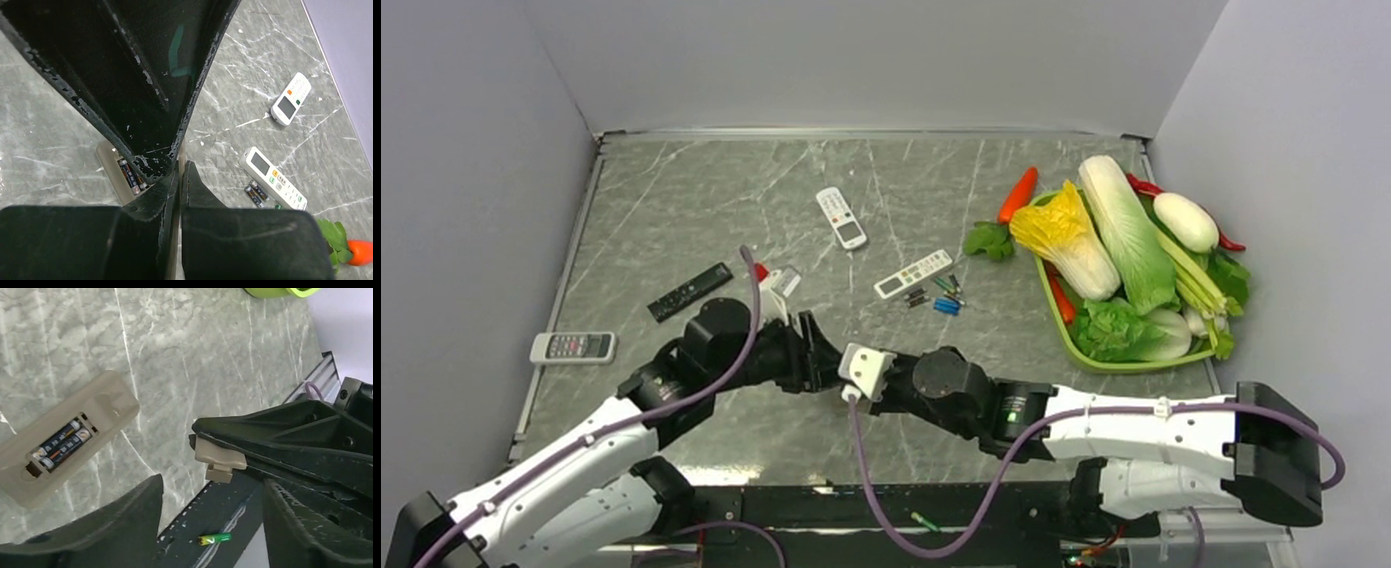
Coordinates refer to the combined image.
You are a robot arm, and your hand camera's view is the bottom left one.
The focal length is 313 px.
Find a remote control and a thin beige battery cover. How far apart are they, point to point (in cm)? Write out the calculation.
Remote control: pixel (59, 440), depth ~ 23.7 cm
Thin beige battery cover: pixel (220, 459), depth ~ 15.1 cm
Difference in the image plane ~ 12.5 cm
Depth difference = 23.7 - 15.1 = 8.6 cm
Straight-line distance = sqrt(difference in the image plane**2 + depth difference**2) = sqrt(12.5**2 + 8.6**2) = 15.2 cm
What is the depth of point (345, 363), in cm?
71.2
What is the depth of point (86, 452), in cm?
25.4
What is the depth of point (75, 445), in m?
0.247
